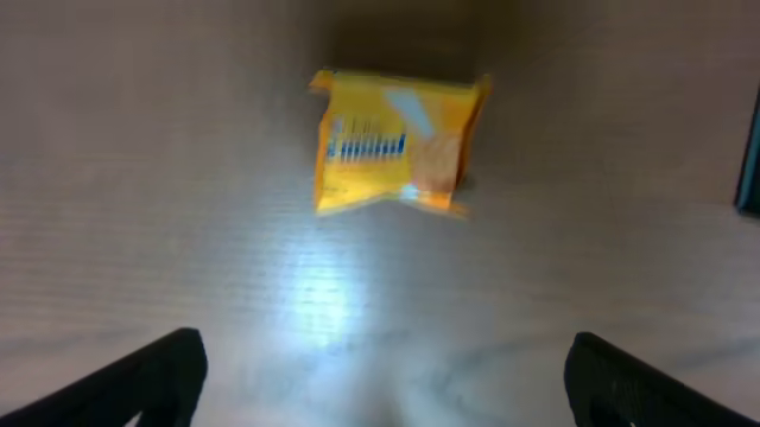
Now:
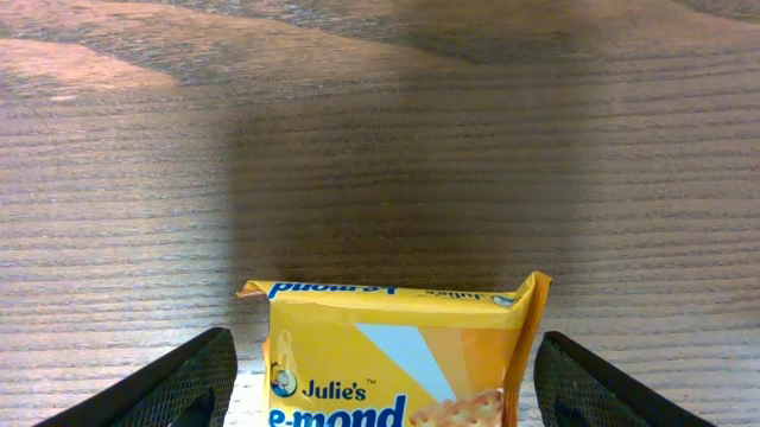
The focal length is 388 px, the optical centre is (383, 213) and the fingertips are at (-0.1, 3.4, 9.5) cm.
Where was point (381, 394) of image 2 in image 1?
[393, 131]
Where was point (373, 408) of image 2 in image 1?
[387, 138]
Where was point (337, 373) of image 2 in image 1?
[369, 118]
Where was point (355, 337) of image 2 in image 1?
[381, 99]
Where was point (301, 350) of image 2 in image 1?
[349, 104]
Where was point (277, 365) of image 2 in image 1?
[335, 113]
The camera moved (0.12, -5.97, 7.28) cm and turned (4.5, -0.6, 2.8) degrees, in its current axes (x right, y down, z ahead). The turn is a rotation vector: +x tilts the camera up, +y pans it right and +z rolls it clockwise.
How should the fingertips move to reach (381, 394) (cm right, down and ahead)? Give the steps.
Same point in image 1: (393, 131)
Lens distortion: small
Corrected for the turn = (393, 131) rotated by (-4.5, 0.6, -2.8) degrees = (394, 162)
Shift in y = 162 - 394 = -232 px
Pixels from centre = 162 - 213 = -51 px
Depth = (focal length * move down - pixels from centre * move ahead) / shift = (388 * (-5.97) - (-51) * 7.28) / (-232) = (-2316.36 - (-371.28)) / (-232) = -1945.08 / (-232) = 8.4 cm
Right of the camera = (x - centre x) * depth / focal length = (381 - 383) * 8.4 / 388 = 0.0 cm
Down from the camera = (y - centre y) * depth / focal length = (394 - 213) * 8.4 / 388 = 3.9 cm
Offset = (right, down, depth) - fingertips = (0.0, 3.9, 8.4) - (-0.1, 3.4, 9.5) = (0.1, 0.5, -1.1) cm
Between the fingers? yes
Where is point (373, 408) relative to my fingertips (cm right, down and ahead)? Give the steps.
Same point in image 1: (387, 138)
Lens distortion: small
Corrected for the turn = (387, 138) rotated by (-4.5, 0.6, -2.8) degrees = (388, 169)
Shift in y = 169 - 408 = -239 px
Pixels from centre = 169 - 213 = -44 px
Depth = (focal length * move down - pixels from centre * move ahead) / shift = (388 * (-5.97) - (-44) * 7.28) / (-239) = (-2316.36 - (-320.32)) / (-239) = -1996.04 / (-239) = 8.4 cm
Right of the camera = (x - centre x) * depth / focal length = (373 - 383) * 8.4 / 388 = -0.2 cm
Down from the camera = (y - centre y) * depth / focal length = (408 - 213) * 8.4 / 388 = 4.2 cm
Offset = (right, down, depth) - fingertips = (-0.2, 4.2, 8.4) - (-0.1, 3.4, 9.5) = (-0.1, 0.8, -1.1) cm
Between the fingers? yes
